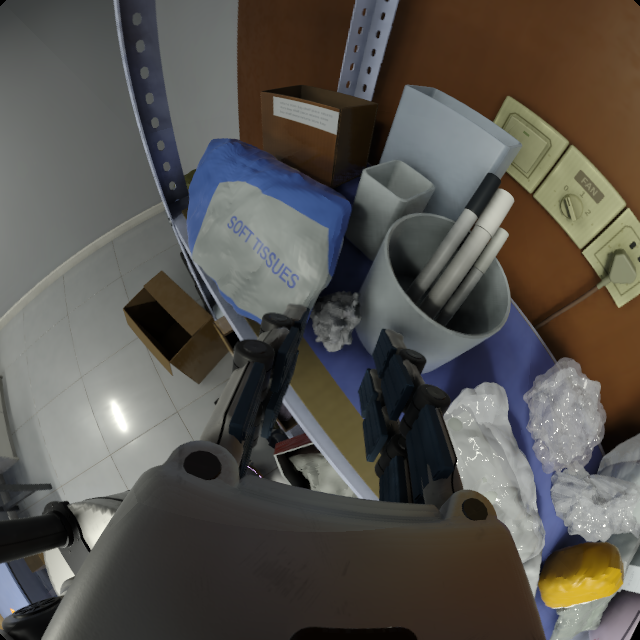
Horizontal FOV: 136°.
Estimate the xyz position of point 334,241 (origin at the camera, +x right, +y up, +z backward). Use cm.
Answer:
(1.0, 5.6, -18.7)

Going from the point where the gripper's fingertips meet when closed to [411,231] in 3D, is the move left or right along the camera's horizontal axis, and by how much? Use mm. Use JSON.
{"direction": "right", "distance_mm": 68}

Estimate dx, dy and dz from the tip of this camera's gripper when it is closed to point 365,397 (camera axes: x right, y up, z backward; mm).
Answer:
(18, -18, -3)

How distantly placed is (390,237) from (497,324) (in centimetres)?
10.1

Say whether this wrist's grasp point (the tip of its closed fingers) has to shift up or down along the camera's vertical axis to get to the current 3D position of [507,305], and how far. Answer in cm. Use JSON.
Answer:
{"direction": "up", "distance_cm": 3.7}

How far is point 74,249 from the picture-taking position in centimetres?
162.3

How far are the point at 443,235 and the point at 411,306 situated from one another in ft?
0.334

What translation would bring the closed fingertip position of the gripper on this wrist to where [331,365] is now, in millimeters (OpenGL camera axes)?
(2, -11, -78)

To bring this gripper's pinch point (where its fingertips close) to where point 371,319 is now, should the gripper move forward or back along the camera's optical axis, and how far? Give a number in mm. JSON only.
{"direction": "forward", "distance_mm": 56}

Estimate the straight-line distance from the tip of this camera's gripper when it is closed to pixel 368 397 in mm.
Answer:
25

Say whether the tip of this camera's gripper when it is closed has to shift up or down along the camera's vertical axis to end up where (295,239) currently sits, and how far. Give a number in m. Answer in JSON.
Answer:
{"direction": "up", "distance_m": 0.084}

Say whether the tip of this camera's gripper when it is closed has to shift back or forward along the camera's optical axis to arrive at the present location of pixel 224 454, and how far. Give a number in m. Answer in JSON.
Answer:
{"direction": "back", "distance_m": 0.097}

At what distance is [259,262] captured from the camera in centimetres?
20.3

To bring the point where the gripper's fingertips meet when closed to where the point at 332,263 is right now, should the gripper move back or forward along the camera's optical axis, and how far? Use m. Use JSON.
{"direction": "forward", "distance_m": 0.043}

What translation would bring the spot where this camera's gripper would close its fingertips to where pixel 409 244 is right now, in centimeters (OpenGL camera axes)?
(7.1, 9.4, -7.8)

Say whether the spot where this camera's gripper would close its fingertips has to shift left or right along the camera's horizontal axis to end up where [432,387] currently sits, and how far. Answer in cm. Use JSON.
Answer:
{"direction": "right", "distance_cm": 3.7}

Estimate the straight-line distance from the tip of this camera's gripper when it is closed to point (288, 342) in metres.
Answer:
0.047

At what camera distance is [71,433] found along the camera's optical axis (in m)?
1.187

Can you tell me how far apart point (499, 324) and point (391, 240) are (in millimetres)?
104

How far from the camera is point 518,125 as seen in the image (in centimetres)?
18.0
